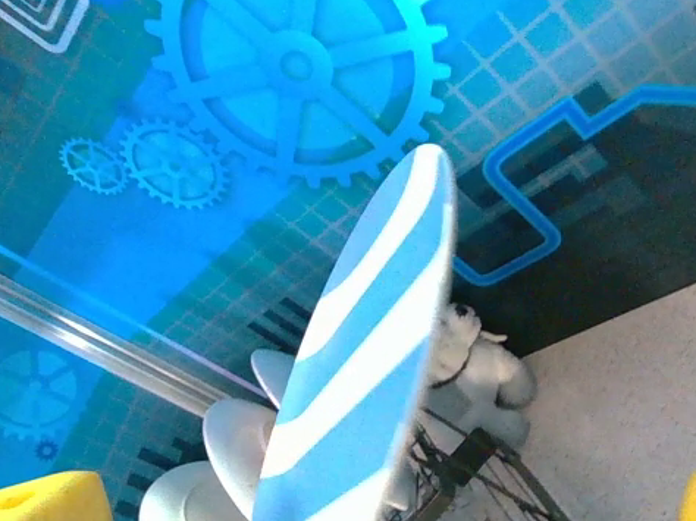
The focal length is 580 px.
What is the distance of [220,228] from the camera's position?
73.2cm

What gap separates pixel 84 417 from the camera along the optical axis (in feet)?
2.91

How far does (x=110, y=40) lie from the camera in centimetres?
57.6

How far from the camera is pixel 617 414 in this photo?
0.63 m

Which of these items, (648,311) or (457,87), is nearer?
(457,87)

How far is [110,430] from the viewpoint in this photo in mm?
902

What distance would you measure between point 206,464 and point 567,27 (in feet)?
1.73

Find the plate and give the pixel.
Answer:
[360,414]

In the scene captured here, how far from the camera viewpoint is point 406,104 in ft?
1.85

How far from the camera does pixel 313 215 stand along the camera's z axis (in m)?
0.69

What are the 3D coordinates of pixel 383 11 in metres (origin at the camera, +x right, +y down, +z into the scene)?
(0.032, -0.215, 0.503)

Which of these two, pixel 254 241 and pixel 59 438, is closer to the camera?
pixel 254 241

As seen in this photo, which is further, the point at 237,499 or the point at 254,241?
the point at 254,241

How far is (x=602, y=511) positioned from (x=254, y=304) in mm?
515

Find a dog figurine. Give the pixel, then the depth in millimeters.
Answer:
[483,370], 712 millimeters

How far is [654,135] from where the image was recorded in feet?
1.74

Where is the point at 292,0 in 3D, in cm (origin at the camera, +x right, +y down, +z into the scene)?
(-4.7, -22.7, 51.4)

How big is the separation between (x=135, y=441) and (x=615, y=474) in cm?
70.9

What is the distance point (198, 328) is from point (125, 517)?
0.30 m
